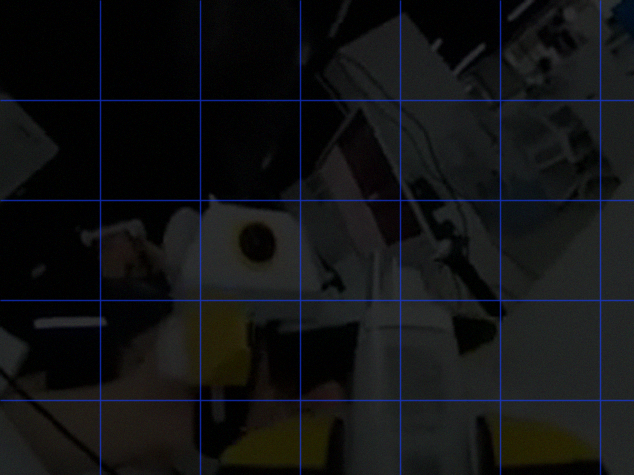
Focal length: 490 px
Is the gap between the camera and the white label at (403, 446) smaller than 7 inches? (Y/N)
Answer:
Y
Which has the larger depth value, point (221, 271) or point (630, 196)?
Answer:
Point (630, 196)
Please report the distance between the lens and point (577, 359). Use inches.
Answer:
About 16.2 inches
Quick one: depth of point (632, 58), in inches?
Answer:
About 91.5 inches
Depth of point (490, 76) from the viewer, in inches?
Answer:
About 204.1 inches
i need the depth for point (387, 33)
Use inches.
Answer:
About 190.1 inches
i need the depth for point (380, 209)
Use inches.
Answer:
About 31.2 inches
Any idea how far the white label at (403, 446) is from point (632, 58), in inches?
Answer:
About 123.0 inches
